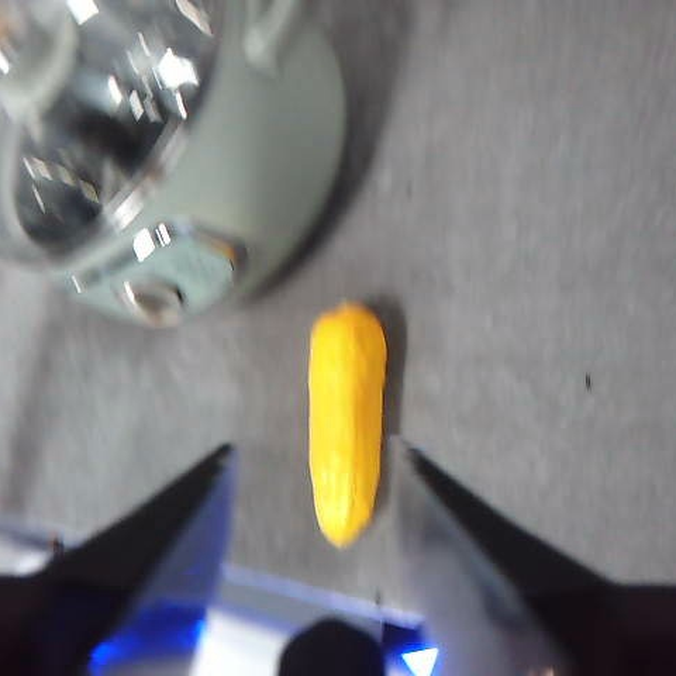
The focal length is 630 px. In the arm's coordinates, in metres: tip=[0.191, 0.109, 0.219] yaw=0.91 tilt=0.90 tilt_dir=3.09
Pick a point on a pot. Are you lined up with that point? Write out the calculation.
Pot: pixel (286, 157)
Spot straight below the gripper: (586, 511)
Error right in the picture ≈ -0.126 m
Error up in the picture ≈ 0.200 m
Picture right, in the arm's axes = (cos(yaw), sin(yaw)) = (cos(0.91), sin(0.91)) = (0.614, 0.790)
Picture up, in the arm's axes = (-sin(yaw), cos(yaw)) = (-0.790, 0.614)
Move = error right × picture right + error up × picture up = -0.126 × (0.614, 0.790) + 0.200 × (-0.790, 0.614) = (-0.235, 0.023) m
Goal = tip + move = (0.191, 0.109) + (-0.235, 0.023) = (-0.044, 0.132) m
Distance to move = √((-0.235)² + 0.023²) = 0.236 m
Lined up (within 0.02 m)? 0.236 ≥ 0.02, so no
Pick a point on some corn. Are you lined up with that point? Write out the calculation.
Corn: pixel (348, 424)
Spot straight below the gripper: (586, 511)
Error right in the picture ≈ -0.114 m
Error up in the picture ≈ 0.048 m
Picture right, in the arm's axes = (cos(yaw), sin(yaw)) = (cos(0.91), sin(0.91)) = (0.614, 0.790)
Picture up, in the arm's axes = (-sin(yaw), cos(yaw)) = (-0.790, 0.614)
Move = error right × picture right + error up × picture up = -0.114 × (0.614, 0.790) + 0.048 × (-0.790, 0.614) = (-0.108, -0.061) m
Goal = tip + move = (0.191, 0.109) + (-0.108, -0.061) = (0.083, 0.048) m
Distance to move = √((-0.108)² + (-0.061)²) = 0.124 m
Lined up (within 0.02 m)? 0.124 ≥ 0.02, so no
